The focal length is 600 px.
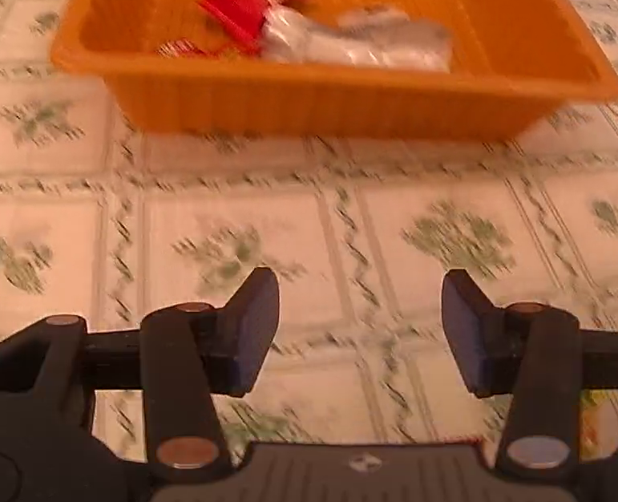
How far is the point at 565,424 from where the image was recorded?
0.068 meters

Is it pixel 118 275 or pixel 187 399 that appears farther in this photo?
pixel 118 275

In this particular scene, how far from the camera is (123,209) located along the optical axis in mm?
264

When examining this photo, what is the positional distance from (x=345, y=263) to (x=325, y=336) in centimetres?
3.8

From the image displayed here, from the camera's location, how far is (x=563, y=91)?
0.256 metres

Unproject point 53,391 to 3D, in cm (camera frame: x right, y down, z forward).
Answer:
(-3.5, 2.1, 7.6)

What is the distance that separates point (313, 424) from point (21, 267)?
0.137 meters

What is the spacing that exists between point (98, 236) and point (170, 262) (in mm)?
35

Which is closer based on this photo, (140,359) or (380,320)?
(140,359)

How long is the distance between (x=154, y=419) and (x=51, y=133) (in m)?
0.251

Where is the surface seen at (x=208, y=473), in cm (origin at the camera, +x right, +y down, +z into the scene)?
(-1.1, 2.5, 6.4)

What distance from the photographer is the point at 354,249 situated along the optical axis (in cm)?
26.6

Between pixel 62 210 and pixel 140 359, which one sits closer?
pixel 140 359

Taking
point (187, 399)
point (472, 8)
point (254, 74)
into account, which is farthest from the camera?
point (472, 8)

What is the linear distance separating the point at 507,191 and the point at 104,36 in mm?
218

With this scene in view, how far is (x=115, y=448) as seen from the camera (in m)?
0.200

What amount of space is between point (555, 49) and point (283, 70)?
16.9 cm

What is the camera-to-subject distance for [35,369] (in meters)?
0.087

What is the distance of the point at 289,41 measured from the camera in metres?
0.316

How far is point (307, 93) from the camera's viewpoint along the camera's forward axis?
10.21 inches

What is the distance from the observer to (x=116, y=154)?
28.2 cm

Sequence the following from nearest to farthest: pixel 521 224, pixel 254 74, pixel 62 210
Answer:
1. pixel 254 74
2. pixel 62 210
3. pixel 521 224

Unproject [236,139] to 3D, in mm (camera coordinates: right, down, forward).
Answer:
(-37, -55, 298)
